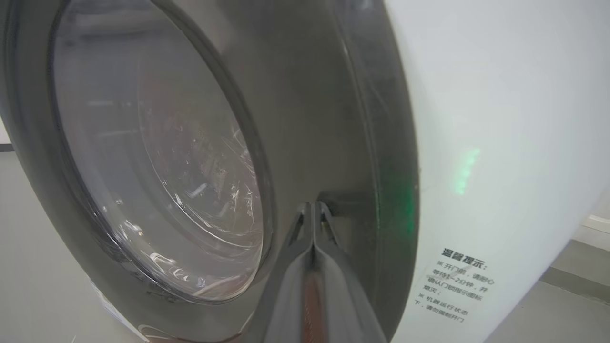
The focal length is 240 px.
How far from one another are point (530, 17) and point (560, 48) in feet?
0.059

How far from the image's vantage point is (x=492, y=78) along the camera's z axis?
11.0 cm

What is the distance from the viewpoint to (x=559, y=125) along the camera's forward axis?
9.6 cm

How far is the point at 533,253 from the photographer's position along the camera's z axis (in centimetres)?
11.5

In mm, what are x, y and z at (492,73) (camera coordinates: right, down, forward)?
(91, -56, 110)

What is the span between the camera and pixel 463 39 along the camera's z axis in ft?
0.365

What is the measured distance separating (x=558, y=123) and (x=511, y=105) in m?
0.020

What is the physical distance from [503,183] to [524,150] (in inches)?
0.71

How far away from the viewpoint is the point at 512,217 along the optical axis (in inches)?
4.47

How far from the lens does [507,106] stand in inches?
4.22

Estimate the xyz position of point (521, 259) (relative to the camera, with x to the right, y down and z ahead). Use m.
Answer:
(0.115, 0.037, 0.119)

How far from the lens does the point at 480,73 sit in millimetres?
113

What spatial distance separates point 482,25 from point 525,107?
4.3cm

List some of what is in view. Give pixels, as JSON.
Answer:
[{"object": "text sticker", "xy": [452, 286]}]

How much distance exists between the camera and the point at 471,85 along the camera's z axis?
0.115 m
